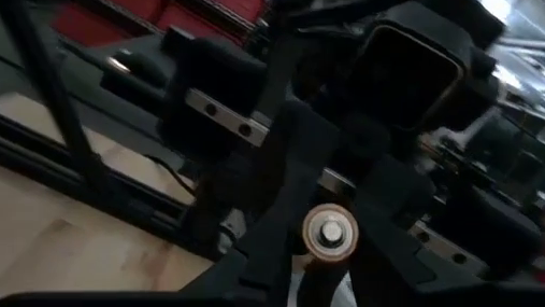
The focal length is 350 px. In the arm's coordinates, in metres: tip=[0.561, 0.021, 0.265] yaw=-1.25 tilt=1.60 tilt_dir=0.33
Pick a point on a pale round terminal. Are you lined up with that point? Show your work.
Pale round terminal: at (330, 233)
Spot straight below the gripper: below the image
Offset right in the image ≈ 0.000 m
Offset up in the image ≈ -0.018 m (as if seen from straight overhead; perspective puts the point's pixel above the landing spot)
Image right, in the arm's axes = (cos(yaw), sin(yaw)) = (cos(-1.25), sin(-1.25)) = (0.315, -0.949)
Image up, in the arm's axes = (-sin(yaw), cos(yaw)) = (0.949, 0.315)
Move = offset right · image right + offset up · image up = 0.000 · (0.315, -0.949) + (-0.018) · (0.949, 0.315) = (-0.017, -0.006) m
New position = tip + move = (0.561, 0.021) + (-0.017, -0.006) = (0.544, 0.015) m
Distance to move = √((-0.017)² + (-0.006)²) = 0.018 m
Lined up (within 0.02 m)? 0.018 < 0.02, so yes
